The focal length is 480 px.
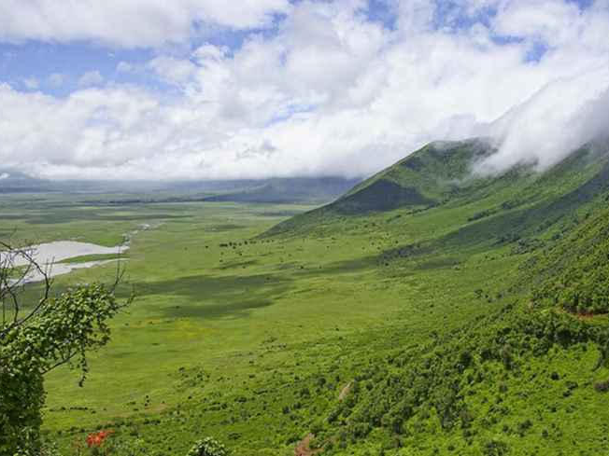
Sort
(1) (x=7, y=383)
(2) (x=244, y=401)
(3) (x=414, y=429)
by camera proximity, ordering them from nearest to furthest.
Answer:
(1) (x=7, y=383), (3) (x=414, y=429), (2) (x=244, y=401)

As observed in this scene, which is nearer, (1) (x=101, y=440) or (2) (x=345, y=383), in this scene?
(1) (x=101, y=440)

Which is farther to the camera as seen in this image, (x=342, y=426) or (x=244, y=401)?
(x=244, y=401)

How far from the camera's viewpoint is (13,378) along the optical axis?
16.2 meters

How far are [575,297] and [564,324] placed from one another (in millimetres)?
5074

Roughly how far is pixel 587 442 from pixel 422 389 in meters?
19.6

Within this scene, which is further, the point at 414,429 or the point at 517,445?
the point at 414,429

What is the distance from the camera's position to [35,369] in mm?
16466

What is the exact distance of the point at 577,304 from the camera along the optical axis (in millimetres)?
52367

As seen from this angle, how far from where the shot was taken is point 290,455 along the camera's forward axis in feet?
176

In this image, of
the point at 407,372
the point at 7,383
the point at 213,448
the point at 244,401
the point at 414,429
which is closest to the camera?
the point at 7,383

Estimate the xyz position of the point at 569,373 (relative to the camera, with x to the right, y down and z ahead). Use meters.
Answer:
(25.76, 14.16, 45.75)

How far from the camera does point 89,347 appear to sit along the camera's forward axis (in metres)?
17.6

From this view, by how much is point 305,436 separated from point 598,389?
106 feet

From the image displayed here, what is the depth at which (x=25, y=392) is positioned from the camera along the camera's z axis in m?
16.6

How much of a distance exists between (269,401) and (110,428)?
22.0m

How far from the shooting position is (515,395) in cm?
4659

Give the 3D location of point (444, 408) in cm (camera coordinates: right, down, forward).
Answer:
(1466, 1900, 4974)

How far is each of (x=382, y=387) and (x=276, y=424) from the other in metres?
14.9

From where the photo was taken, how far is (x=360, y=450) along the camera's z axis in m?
49.4

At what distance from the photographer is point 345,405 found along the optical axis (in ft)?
200

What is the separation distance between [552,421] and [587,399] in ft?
12.7

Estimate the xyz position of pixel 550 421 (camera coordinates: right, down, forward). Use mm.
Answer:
(21949, 17227, 41992)
